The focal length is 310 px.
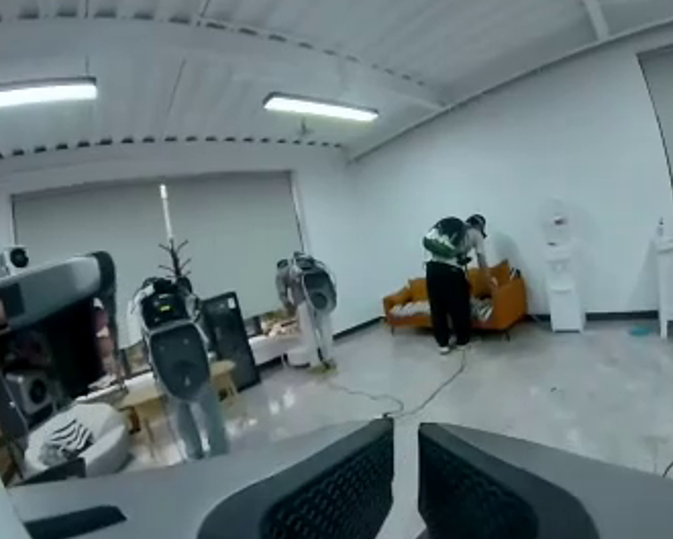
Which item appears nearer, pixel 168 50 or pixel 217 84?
pixel 168 50

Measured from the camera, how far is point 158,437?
244.4cm

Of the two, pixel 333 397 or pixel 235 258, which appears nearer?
pixel 333 397

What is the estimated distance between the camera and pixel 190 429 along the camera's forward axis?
1951 millimetres

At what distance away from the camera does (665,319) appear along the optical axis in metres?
1.583

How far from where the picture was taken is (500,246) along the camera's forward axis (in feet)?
10.526

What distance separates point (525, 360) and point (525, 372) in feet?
0.785

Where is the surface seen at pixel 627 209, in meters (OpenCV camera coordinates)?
(2.659, -0.582, 2.045)

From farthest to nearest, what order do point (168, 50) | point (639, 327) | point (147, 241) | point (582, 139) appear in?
point (147, 241)
point (582, 139)
point (639, 327)
point (168, 50)

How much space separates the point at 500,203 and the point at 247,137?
3208 mm

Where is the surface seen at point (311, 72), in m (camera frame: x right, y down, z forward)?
(-0.263, -1.607, 2.323)

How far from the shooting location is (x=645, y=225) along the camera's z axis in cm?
192.7

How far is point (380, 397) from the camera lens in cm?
236.8

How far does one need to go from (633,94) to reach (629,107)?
0.126 m

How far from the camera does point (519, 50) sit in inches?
90.44

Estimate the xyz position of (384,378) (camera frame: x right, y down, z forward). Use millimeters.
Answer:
(415, 1003, 2708)

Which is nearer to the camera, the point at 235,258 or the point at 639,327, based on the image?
the point at 639,327

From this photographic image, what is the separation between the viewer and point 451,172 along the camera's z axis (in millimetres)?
3517

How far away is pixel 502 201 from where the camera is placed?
3.071 metres

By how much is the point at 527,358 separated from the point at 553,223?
1.318 m

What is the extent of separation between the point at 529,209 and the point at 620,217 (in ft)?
3.155

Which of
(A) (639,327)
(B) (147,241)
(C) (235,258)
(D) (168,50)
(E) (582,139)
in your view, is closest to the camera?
(D) (168,50)

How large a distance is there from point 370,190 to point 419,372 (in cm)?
297.9
